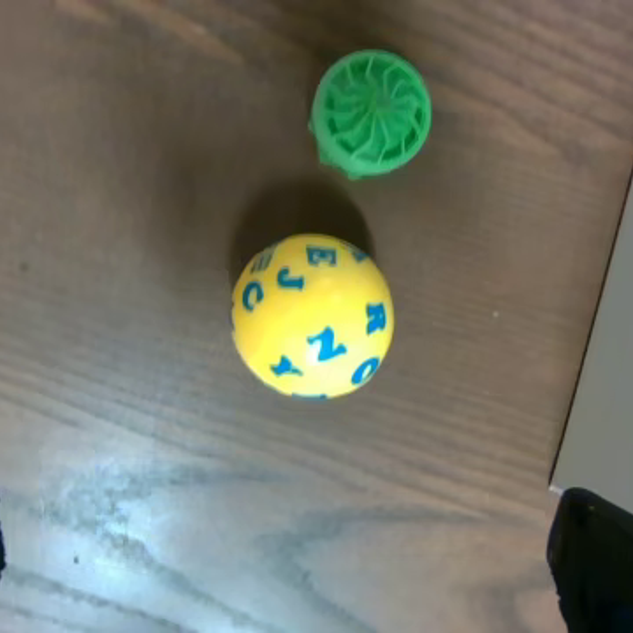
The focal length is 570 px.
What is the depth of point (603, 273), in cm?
28.2
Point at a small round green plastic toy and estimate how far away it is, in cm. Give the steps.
Pixel: (371, 111)
Edge pixels: (351, 53), (388, 171)
Apparent size = √((388 - 351)² + (171 - 53)²) = 124 px
True size ≈ 5.2 cm
Distance from the camera = focal length × true size / apparent size = 570 × 5.2 / 124 = 23.9 cm
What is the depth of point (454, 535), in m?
0.277
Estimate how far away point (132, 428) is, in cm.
26.1
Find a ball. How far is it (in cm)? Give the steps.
Pixel: (312, 301)
Edge pixels: (312, 234), (312, 398)
Apparent size = 398 - 234 = 164 px
True size ≈ 6.2 cm
Distance from the camera = focal length × true size / apparent size = 570 × 6.2 / 164 = 21.5 cm
